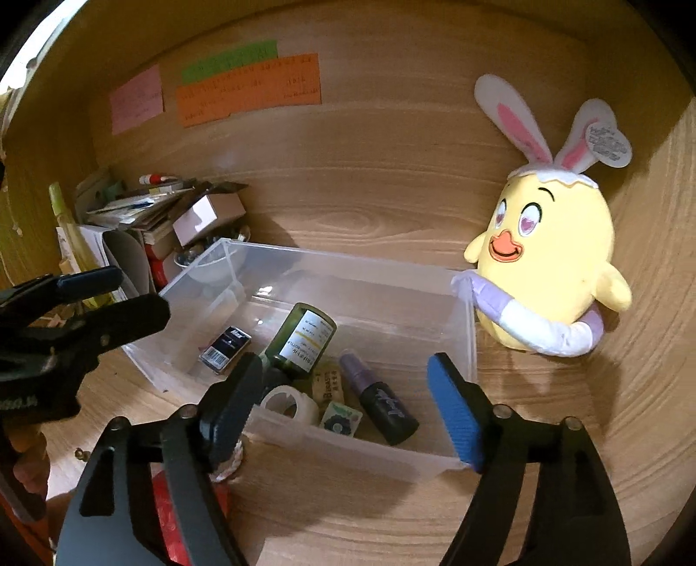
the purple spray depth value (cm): 17.6
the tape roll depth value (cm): 18.1
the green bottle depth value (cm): 20.0
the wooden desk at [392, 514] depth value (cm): 13.2
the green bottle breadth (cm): 3.8
